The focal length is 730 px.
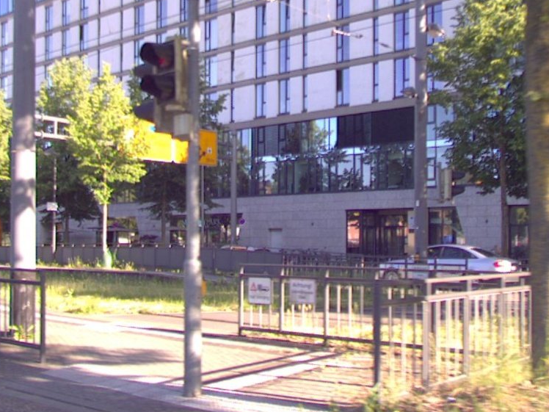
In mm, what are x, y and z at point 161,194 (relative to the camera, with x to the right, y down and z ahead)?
(-6515, -613, 41667)

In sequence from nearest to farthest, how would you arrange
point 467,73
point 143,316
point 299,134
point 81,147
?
point 143,316, point 467,73, point 81,147, point 299,134

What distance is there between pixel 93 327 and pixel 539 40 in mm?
7629

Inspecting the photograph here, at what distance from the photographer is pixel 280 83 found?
5355 centimetres

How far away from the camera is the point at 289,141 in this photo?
2091 inches

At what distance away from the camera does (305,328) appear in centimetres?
960

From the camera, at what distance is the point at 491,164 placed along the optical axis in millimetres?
30083

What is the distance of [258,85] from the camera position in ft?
181

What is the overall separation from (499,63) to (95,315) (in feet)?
63.9

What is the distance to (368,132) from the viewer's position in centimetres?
4862

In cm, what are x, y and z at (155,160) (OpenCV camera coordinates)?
(-564, -209, 3454)

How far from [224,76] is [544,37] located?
5318cm

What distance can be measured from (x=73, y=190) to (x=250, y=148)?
50.3ft

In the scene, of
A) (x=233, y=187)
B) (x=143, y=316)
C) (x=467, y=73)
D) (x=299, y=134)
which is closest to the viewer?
(x=143, y=316)

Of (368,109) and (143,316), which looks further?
(368,109)

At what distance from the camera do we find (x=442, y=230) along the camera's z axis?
45186 millimetres

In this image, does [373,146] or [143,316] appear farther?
[373,146]

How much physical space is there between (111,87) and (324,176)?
26.4m

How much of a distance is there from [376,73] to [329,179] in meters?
7.71

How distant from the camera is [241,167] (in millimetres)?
44379

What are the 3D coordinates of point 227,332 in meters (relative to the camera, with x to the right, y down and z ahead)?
(-0.66, 1.69, 10.06)

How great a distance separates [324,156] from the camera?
168 ft
